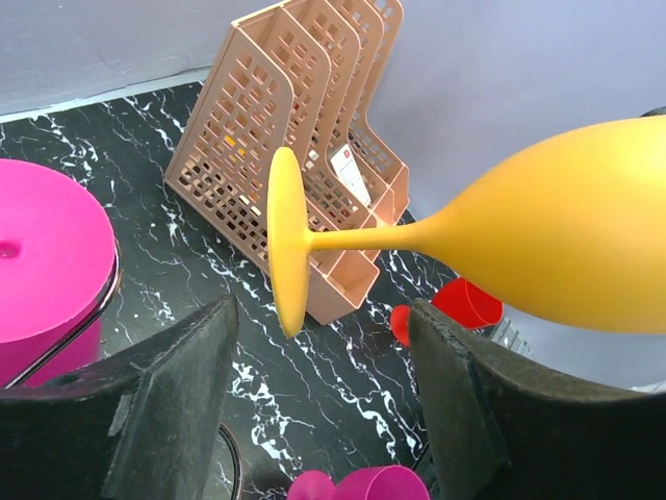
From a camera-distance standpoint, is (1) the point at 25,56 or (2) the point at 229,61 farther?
(1) the point at 25,56

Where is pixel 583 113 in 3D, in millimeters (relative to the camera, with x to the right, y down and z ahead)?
(417, -226, 652)

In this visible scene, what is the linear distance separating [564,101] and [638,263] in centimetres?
66.1

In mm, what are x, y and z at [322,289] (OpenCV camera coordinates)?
(-5, 50, 566)

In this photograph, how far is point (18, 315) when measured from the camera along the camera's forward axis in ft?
0.476

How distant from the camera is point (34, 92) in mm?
513

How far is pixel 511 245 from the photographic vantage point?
139mm

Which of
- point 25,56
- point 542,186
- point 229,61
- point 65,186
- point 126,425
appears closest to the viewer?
point 126,425

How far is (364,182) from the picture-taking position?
0.717 meters

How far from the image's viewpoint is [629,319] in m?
0.135

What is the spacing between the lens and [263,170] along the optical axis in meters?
0.477

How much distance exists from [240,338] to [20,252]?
0.408m

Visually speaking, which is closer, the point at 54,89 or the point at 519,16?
the point at 54,89

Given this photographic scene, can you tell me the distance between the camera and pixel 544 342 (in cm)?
86.4

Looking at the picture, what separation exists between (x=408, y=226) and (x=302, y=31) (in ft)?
1.175

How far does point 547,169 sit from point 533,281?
39 millimetres

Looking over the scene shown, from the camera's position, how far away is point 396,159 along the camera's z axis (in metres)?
0.755
